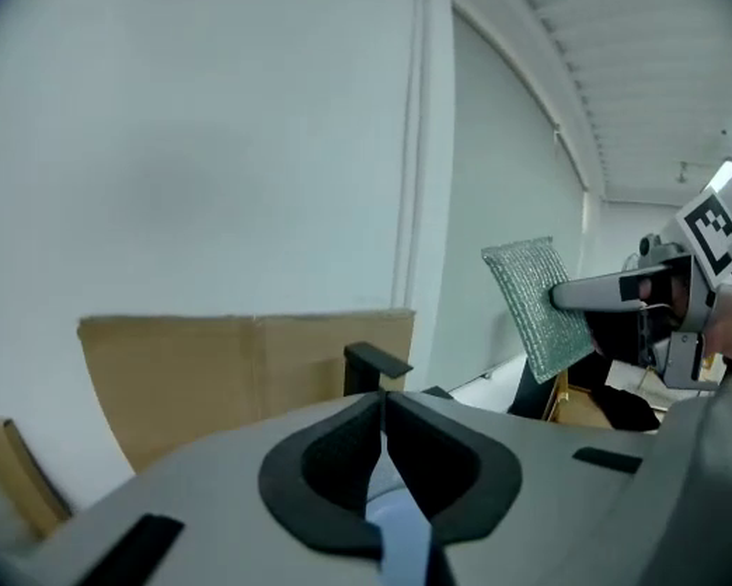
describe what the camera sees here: A gripper's dark fingers are in front, with cardboard against a pale wall behind them and another gripping device on the right holding a padded, bubbly-looking packet.
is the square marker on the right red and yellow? No, it's black and white.
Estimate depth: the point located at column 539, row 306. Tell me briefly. 0.160 meters or so.
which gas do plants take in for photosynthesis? Carbon dioxide
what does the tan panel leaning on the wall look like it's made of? It looks like cardboard.
